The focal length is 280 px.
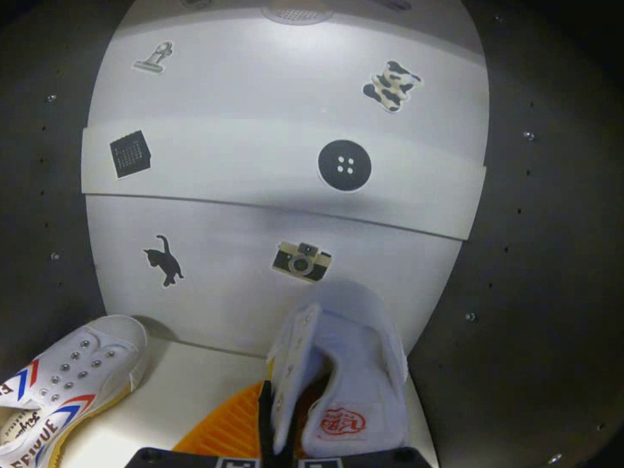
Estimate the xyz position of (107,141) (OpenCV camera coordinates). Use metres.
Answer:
(-0.172, -0.102, 0.184)

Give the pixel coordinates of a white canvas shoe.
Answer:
(360,372)

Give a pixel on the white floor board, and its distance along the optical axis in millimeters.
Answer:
(182, 390), 179 millimeters

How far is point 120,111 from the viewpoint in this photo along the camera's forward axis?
0.578 feet

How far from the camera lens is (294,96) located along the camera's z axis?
18.3 cm

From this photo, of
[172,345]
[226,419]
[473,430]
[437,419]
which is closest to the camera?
[226,419]

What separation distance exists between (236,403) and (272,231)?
0.483 ft

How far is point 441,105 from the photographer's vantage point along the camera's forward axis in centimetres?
18.3

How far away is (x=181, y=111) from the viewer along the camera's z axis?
0.182 meters

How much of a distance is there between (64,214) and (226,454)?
0.245 meters

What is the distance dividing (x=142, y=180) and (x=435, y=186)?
0.235m

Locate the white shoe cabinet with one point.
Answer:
(240,211)

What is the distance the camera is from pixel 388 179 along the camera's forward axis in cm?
20.3

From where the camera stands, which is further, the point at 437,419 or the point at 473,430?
the point at 437,419

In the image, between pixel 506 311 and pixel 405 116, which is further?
pixel 405 116

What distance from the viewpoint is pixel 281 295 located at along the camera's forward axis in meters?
0.235

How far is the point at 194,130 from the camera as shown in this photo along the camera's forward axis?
0.617 ft

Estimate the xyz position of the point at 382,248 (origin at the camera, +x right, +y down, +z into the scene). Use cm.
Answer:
(5.7, 1.2, 22.1)

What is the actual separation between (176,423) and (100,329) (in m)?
0.123

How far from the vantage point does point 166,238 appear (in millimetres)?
216
